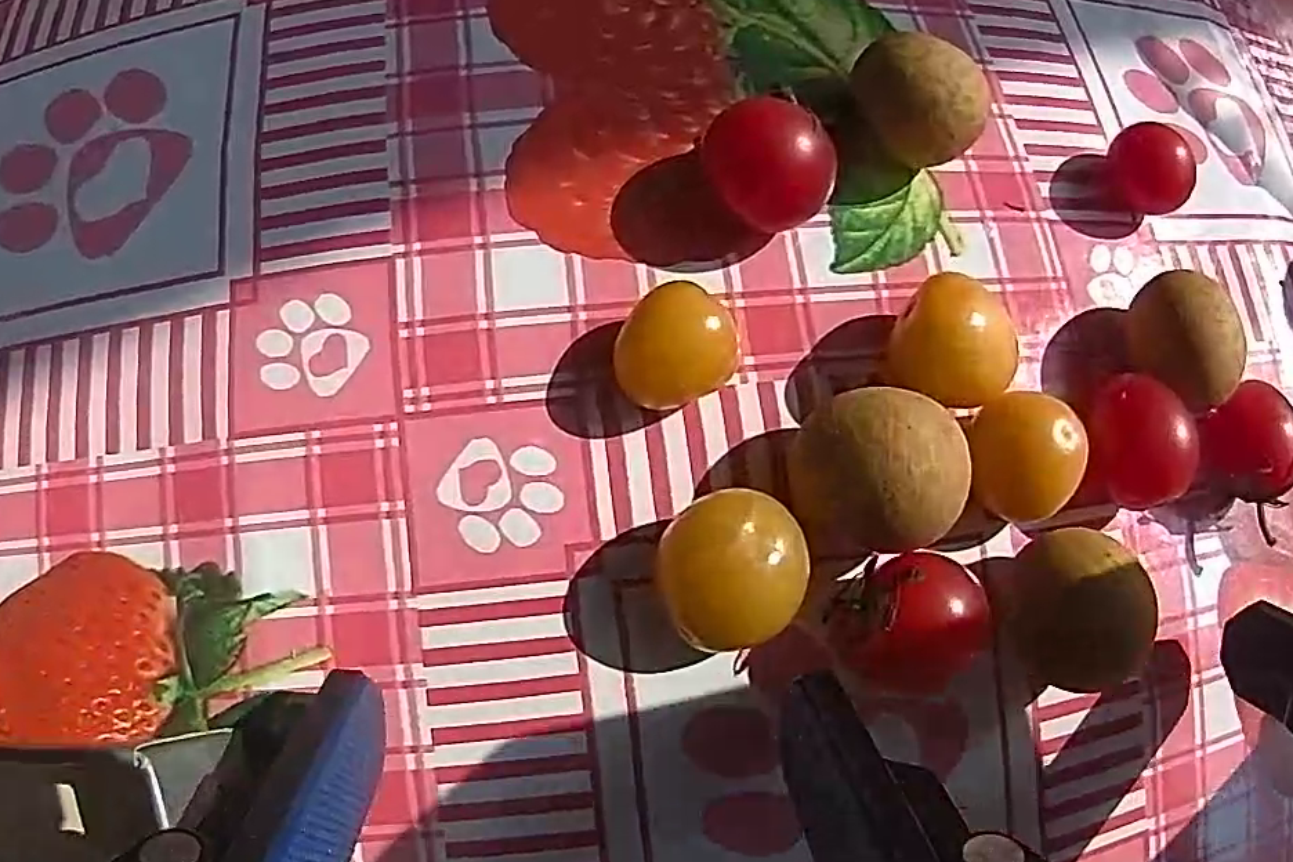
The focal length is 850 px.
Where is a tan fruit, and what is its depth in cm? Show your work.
Pixel: (882, 462)
Endpoints: (873, 387), (884, 551)
Apparent size = √((884 - 873)² + (551 - 387)²) = 164 px
Physical size ≈ 2.4 cm
Depth = focal length × physical size / apparent size = 850 × 2.4 / 164 = 12.4 cm
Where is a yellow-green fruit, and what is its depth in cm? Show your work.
Pixel: (674, 350)
Endpoints: (615, 373), (729, 316)
Apparent size = √((729 - 615)² + (373 - 316)²) = 127 px
Physical size ≈ 1.9 cm
Depth = focal length × physical size / apparent size = 850 × 1.9 / 127 = 12.7 cm
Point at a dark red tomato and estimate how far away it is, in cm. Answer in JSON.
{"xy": [765, 156], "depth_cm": 12.9}
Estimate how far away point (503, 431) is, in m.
0.138
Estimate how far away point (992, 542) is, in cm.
13.7
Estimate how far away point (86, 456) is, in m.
0.136
